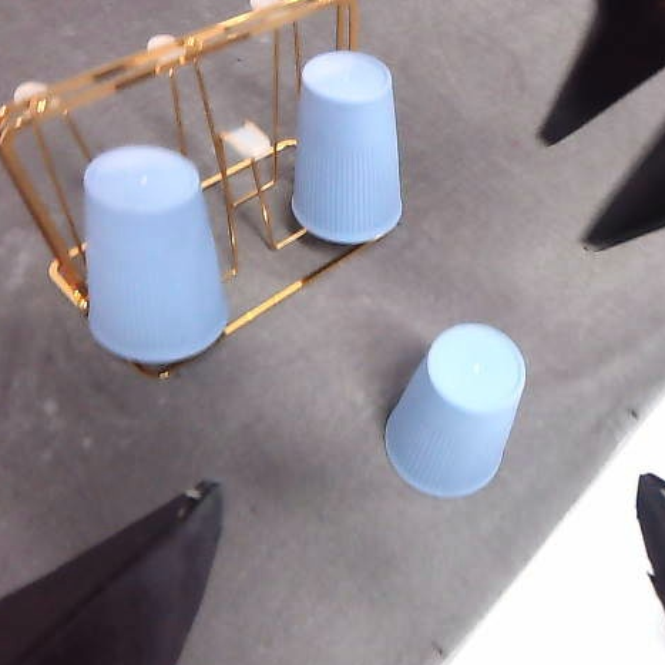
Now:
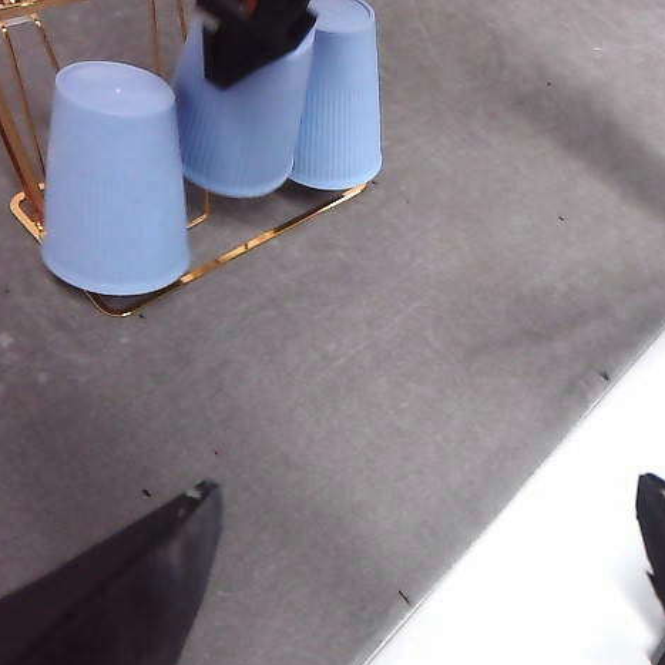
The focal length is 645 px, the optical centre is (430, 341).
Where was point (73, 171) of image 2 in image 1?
[106, 258]
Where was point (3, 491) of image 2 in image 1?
[56, 558]
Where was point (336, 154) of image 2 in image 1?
[355, 209]
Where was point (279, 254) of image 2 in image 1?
[307, 304]
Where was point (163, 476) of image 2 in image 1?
hidden
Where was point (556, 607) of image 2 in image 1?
[588, 656]
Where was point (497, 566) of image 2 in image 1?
[529, 616]
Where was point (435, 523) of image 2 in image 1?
[466, 574]
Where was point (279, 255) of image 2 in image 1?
[307, 306]
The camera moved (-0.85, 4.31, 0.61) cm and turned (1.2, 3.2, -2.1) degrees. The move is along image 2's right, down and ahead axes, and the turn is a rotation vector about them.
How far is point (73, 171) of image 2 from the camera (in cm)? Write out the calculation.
Match in image 1: (106, 258)
Lens distortion: small
With the camera's turn undone = (106, 258) rotated by (-1.2, -3.2, 2.1) degrees = (64, 257)
Shift in y = 257 - 171 = 86 px
Pixels from centre = 257 - 341 = -84 px
Depth = (focal length * move down - pixels from centre * move ahead) / shift = (645 * 4.31 - (-84) * 0.61) / 86 = (2779.95 - (-51.24)) / 86 = 2831.19 / 86 = 32.9 cm
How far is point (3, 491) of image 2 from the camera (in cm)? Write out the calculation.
Match in image 1: (56, 558)
Lens distortion: small
With the camera's turn undone = (56, 558) rotated by (-1.2, -3.2, 2.1) degrees = (-5, 566)
Shift in y = 566 - 491 = 75 px
Pixels from centre = 566 - 341 = 225 px
Depth = (focal length * move down - pixels from centre * move ahead) / shift = (645 * 4.31 - 225 * 0.61) / 75 = (2779.95 - 137.25) / 75 = 2642.7 / 75 = 35.2 cm
